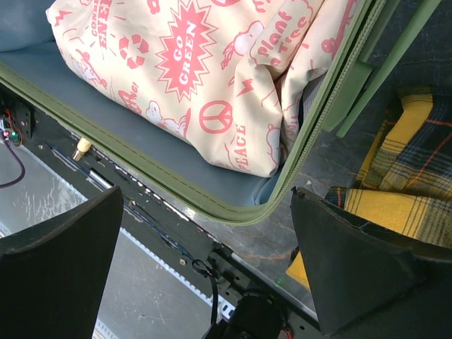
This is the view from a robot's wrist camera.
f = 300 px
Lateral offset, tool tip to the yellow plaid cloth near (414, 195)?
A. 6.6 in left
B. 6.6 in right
B
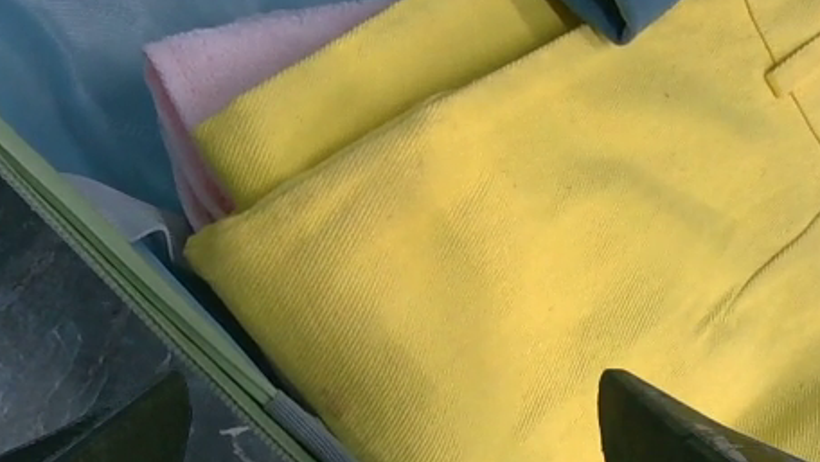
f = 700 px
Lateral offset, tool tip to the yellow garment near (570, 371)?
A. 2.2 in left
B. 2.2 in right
B
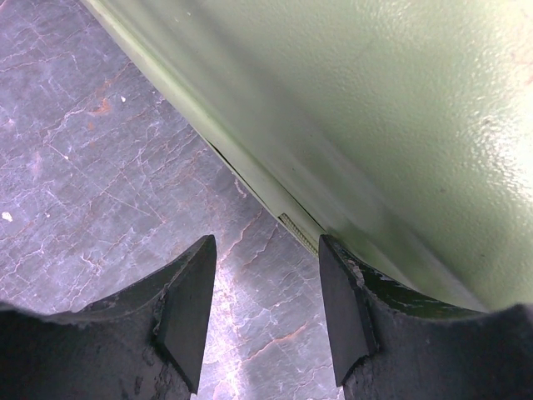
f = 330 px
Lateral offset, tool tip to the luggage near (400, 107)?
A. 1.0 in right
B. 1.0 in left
A
